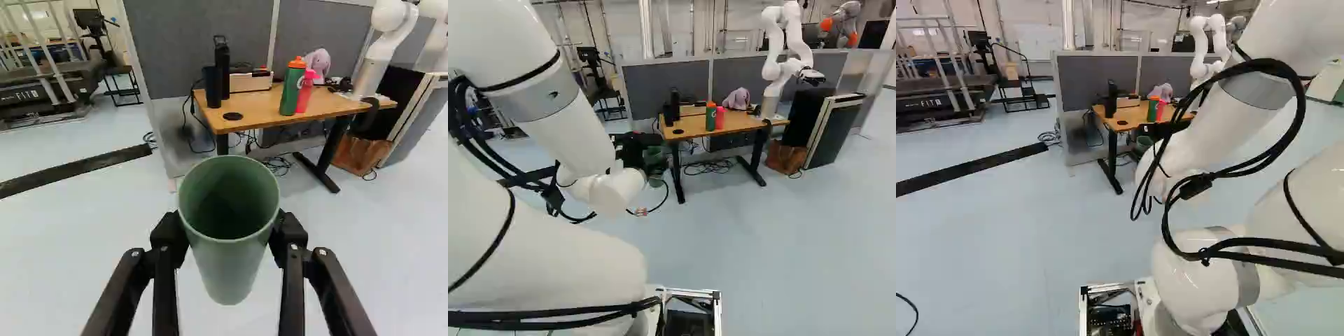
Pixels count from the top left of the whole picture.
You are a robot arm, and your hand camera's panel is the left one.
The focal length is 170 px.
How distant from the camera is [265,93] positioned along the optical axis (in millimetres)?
1031

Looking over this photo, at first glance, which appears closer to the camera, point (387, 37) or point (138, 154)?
point (387, 37)

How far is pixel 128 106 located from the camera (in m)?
2.905

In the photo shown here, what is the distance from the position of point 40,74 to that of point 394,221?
4108 millimetres

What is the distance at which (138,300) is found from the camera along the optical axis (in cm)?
11.2

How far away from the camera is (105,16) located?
4.725 m

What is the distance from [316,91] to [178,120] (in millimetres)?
953

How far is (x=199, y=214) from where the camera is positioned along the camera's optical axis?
0.170 meters

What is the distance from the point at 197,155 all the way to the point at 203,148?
0.273ft

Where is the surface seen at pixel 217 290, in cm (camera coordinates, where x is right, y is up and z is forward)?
(-1.2, -11.6, 16.7)

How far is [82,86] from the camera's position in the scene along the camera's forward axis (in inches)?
92.79

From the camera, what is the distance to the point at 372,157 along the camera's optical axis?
4.551 feet

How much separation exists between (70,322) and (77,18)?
6.075 meters

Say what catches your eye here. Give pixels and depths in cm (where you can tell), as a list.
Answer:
- wooden table (261,107): 84.8 cm
- tall black bottle (221,71)
- dark cup (213,88): 76.4 cm
- floor (119,244): 101.6 cm
- light box (250,82): 101.3 cm
- gray wall (189,41): 96.4 cm

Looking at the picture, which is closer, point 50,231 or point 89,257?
point 89,257

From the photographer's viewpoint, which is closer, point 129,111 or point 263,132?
point 263,132

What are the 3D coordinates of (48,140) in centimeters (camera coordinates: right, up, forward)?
(-223.9, 42.1, 201.7)

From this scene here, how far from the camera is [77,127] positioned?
2306mm
